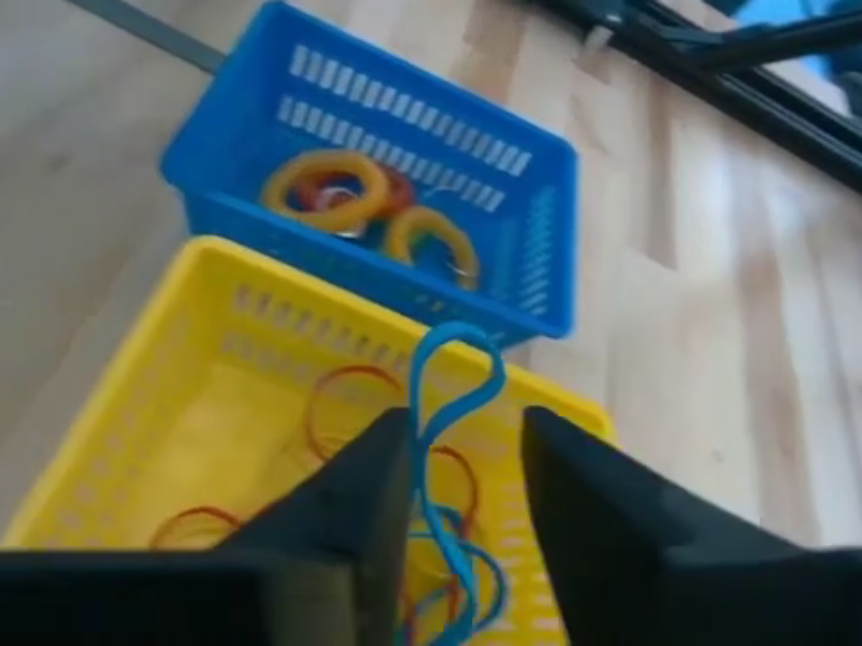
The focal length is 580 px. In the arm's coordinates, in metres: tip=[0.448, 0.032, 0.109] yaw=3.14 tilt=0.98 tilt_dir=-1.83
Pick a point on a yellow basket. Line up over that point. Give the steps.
Yellow basket: pixel (185, 438)
Where the gripper would land: (328, 559)
Gap right in the picture ≈ -0.054 m
Gap up in the picture ≈ 0.033 m
Picture right, in the arm's axes = (cos(yaw), sin(yaw)) = (cos(3.14), sin(3.14)) = (-1.000, 0.002)
Picture up, in the arm's axes = (-sin(yaw), cos(yaw)) = (-0.002, -1.000)
Move = gap right · picture right + gap up · picture up = -0.054 · (-1.000, 0.002) + 0.033 · (-0.002, -1.000) = (0.054, -0.033) m
Target = tip + move = (0.448, 0.032) + (0.054, -0.033) = (0.502, -0.001) m
Length of the move = √(0.054² + (-0.033)²) = 0.063 m
Lined up before the move (within 0.02 m)? 0.063 ≥ 0.02, so no
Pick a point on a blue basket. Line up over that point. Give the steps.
Blue basket: pixel (313, 90)
Where the gripper would land: (328, 559)
Gap right in the picture ≈ -0.033 m
Gap up in the picture ≈ 0.194 m
Picture right, in the arm's axes = (cos(yaw), sin(yaw)) = (cos(3.14), sin(3.14)) = (-1.000, 0.002)
Picture up, in the arm's axes = (-sin(yaw), cos(yaw)) = (-0.002, -1.000)
Move = gap right · picture right + gap up · picture up = -0.033 · (-1.000, 0.002) + 0.194 · (-0.002, -1.000) = (0.033, -0.194) m
Target = tip + move = (0.448, 0.032) + (0.033, -0.194) = (0.481, -0.162) m
Length of the move = √(0.033² + (-0.194)²) = 0.197 m
Lined up before the move (within 0.02 m)? 0.197 ≥ 0.02, so no
